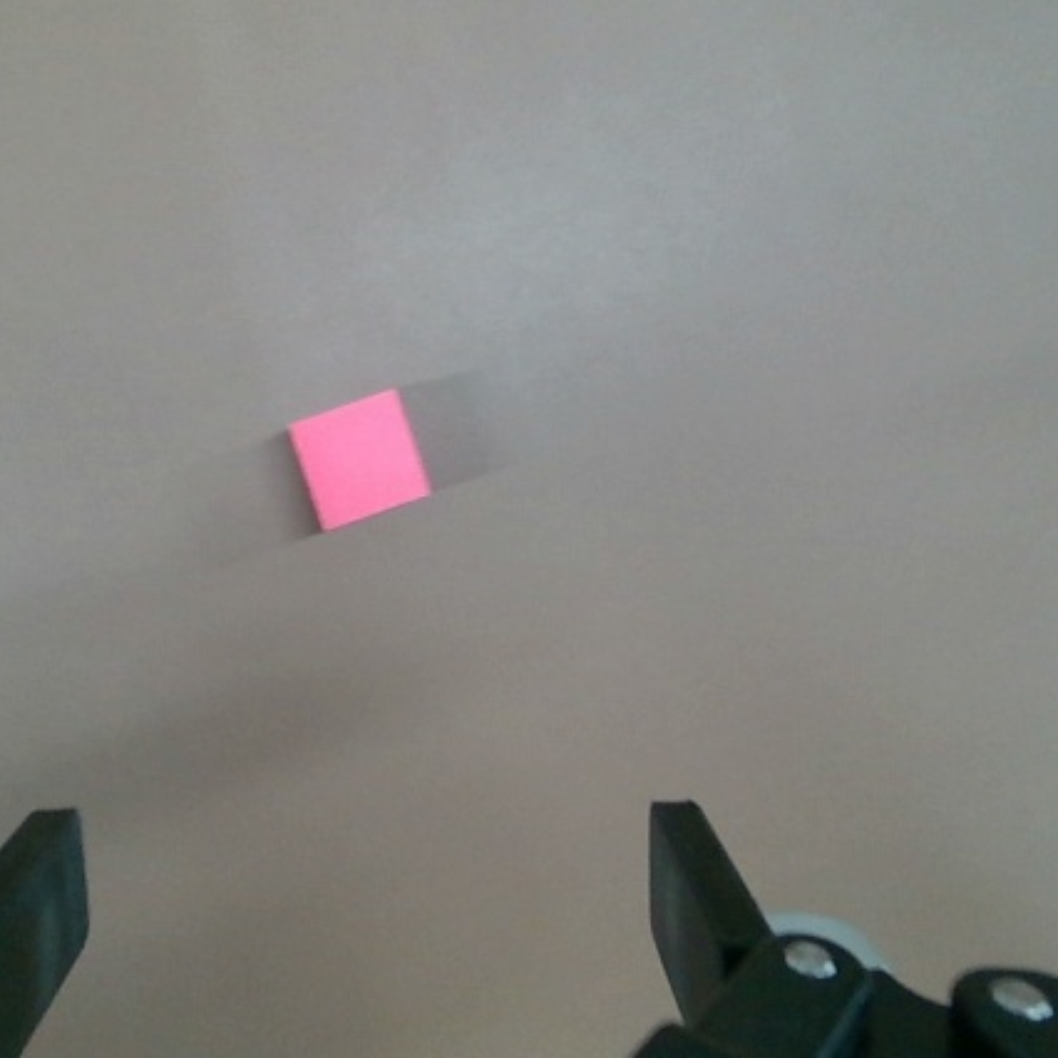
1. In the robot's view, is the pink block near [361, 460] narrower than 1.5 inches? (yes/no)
no
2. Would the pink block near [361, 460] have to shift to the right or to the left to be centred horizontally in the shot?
right
